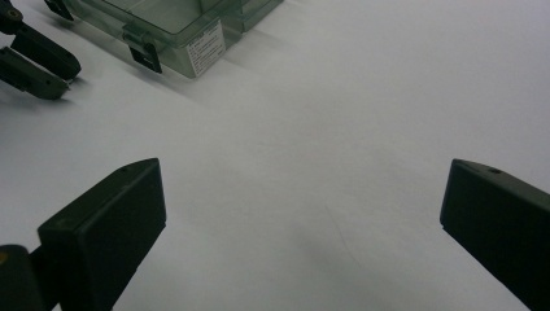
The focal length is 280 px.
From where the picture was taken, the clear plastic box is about 18 cm away.
